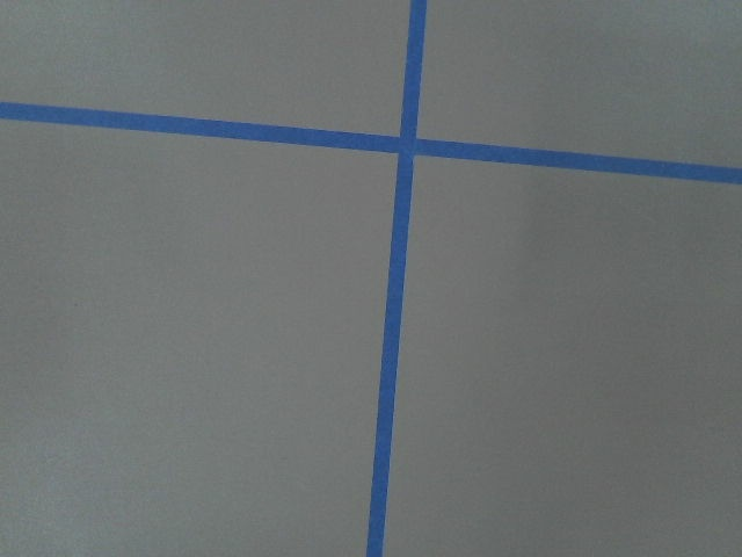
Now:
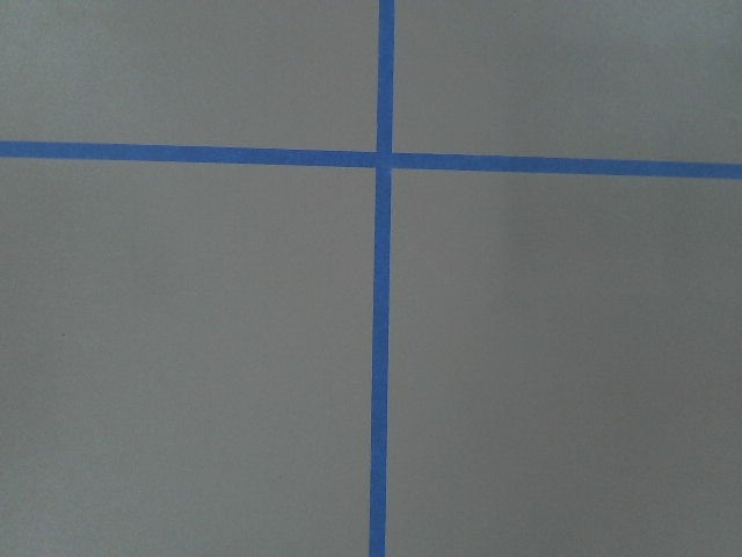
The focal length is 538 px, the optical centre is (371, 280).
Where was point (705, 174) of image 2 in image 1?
[734, 180]
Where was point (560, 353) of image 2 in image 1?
[572, 353]
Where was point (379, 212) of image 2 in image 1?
[399, 200]
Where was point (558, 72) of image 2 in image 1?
[592, 64]
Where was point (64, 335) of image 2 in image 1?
[75, 305]
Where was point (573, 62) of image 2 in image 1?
[609, 54]
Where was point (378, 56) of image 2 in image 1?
[408, 36]
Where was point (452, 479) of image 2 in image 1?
[455, 470]
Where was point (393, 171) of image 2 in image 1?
[416, 157]
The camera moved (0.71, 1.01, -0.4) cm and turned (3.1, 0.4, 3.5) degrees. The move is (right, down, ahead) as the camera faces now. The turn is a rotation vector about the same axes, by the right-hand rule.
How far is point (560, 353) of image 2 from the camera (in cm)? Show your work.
Same point in image 1: (572, 353)
Lens distortion: small
With the camera's turn undone = (572, 353) rotated by (-3.1, -0.4, -3.5) degrees = (574, 370)
Parallax in y = 370 - 353 = 17 px
Pixels from centre = 370 - 280 = 90 px
Depth = (focal length * move down - pixels from centre * move ahead) / parallax = (538 * 1.01 - 90 * (-0.4)) / 17 = (543.38 - (-36)) / 17 = 579.38 / 17 = 34.1 cm
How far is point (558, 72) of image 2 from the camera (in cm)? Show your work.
Same point in image 1: (592, 64)
Lens distortion: small
With the camera's turn undone = (592, 64) rotated by (-3.1, -0.4, -3.5) degrees = (571, 85)
Parallax in x = 571 - 558 = 13 px
Pixels from centre = 571 - 371 = 200 px
Depth = (focal length * move right - pixels from centre * move ahead) / parallax = (538 * 0.71 - 200 * (-0.4)) / 13 = (381.98 - (-80)) / 13 = 461.98 / 13 = 35.5 cm
